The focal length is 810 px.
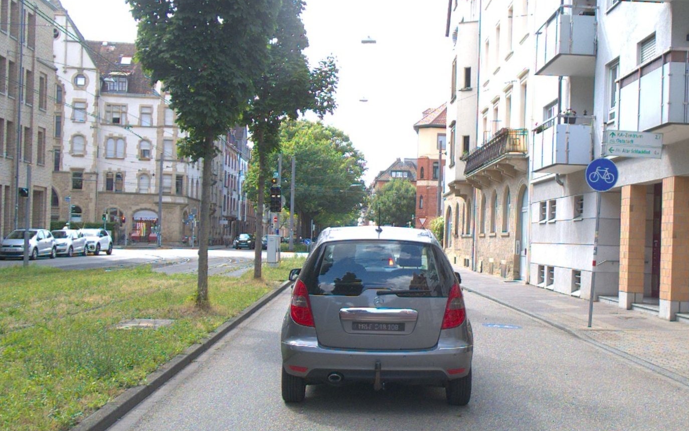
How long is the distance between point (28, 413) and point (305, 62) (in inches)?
752

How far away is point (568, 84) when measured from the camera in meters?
24.6

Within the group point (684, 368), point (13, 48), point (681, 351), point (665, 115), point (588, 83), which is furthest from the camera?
point (13, 48)

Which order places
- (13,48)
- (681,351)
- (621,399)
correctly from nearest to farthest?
1. (621,399)
2. (681,351)
3. (13,48)

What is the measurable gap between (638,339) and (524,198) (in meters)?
18.2

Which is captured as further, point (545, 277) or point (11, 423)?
point (545, 277)

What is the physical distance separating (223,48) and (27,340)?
6.03m

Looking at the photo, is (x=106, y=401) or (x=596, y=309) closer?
(x=106, y=401)

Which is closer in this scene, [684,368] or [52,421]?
[52,421]

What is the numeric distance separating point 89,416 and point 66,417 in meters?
0.29

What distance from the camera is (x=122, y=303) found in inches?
633

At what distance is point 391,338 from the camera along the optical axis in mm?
6988

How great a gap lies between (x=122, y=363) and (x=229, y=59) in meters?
7.25

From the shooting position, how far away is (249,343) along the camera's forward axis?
37.6 ft

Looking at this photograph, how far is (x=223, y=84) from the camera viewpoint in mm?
14003

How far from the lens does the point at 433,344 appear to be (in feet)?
22.9

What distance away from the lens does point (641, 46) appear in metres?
18.6

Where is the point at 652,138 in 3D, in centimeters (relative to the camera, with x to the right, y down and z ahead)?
(562, -133, 1455)

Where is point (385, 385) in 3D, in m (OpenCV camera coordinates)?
(0.36, 1.41, 7.00)

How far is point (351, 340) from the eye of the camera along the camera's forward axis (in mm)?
6982

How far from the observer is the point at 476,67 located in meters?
43.3

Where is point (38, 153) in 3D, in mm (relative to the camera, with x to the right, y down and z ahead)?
(-19301, -3743, 52285)

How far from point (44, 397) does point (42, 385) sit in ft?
1.83
